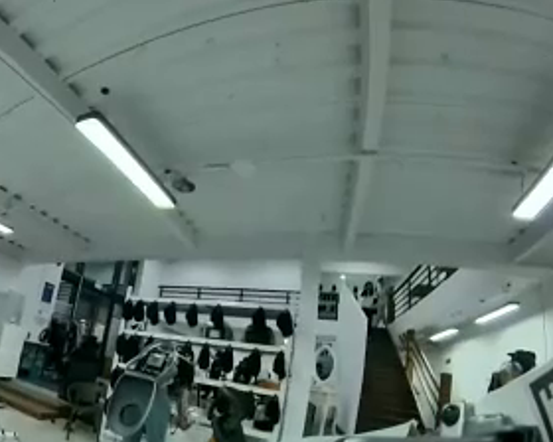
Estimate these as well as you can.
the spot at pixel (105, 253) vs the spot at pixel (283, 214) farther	The spot at pixel (105, 253)
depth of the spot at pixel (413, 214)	3.3 meters
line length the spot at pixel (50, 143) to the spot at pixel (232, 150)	1.7 meters
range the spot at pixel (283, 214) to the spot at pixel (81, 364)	3.3 meters
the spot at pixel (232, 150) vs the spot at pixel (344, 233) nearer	The spot at pixel (232, 150)
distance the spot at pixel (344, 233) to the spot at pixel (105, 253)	3.5 meters
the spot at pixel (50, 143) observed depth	2.3 meters
